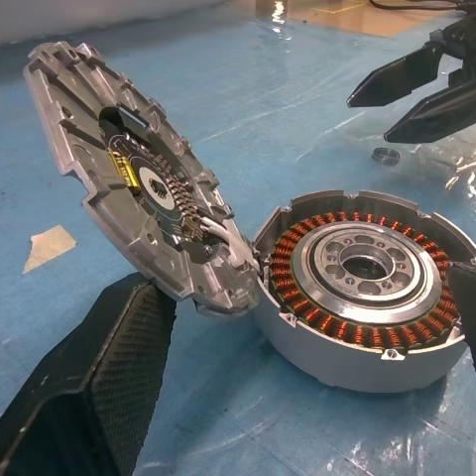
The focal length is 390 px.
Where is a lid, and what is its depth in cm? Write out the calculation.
Location: (154, 198)
Endpoints: (36, 47), (244, 313)
Size in pixels = √((244 - 36)² + (313 - 47)²) = 338 px
Physical size ≈ 8.9 cm
Distance = focal length · physical size / size in pixels = 390 · 8.9 / 338 = 10.3 cm
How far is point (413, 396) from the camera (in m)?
0.14
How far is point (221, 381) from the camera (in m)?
0.15
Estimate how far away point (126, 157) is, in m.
0.11
